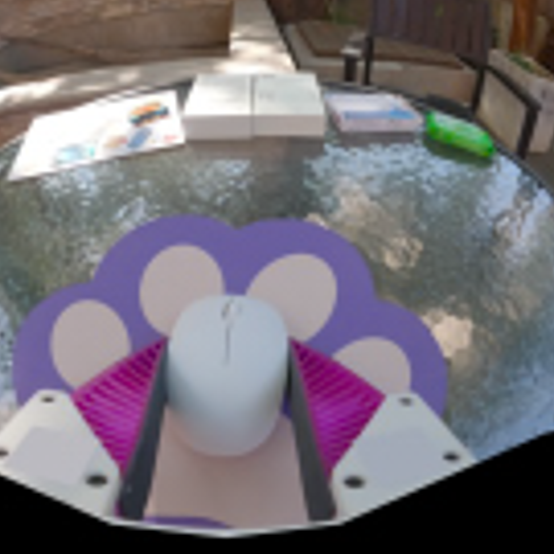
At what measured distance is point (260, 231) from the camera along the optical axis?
27.6 cm

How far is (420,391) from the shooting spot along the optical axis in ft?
0.66

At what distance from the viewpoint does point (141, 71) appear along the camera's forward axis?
1.14m

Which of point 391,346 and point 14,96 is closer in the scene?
point 391,346

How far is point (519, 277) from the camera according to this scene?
0.26m

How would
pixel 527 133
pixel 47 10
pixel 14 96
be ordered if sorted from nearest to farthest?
1. pixel 527 133
2. pixel 14 96
3. pixel 47 10

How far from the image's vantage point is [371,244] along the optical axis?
0.27 meters

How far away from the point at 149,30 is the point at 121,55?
333 millimetres

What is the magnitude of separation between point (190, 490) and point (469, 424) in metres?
0.17

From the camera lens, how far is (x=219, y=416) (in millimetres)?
134

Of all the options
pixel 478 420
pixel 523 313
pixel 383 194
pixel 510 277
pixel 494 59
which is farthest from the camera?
pixel 494 59

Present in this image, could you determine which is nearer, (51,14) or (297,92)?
(297,92)

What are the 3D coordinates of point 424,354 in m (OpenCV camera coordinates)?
(0.096, 0.053, 0.216)

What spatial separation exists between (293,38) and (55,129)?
2.23m

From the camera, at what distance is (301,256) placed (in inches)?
10.32

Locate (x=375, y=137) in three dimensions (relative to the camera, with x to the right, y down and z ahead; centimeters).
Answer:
(11.3, -14.8, 36.6)

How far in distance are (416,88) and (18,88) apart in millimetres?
2284

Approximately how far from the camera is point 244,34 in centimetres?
143.0

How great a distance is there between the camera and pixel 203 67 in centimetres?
114.3

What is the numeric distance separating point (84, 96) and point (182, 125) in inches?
40.36

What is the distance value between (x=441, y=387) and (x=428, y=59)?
8.201 ft

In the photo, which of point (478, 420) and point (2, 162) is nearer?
point (478, 420)

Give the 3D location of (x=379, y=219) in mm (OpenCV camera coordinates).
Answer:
(87, -45, 290)
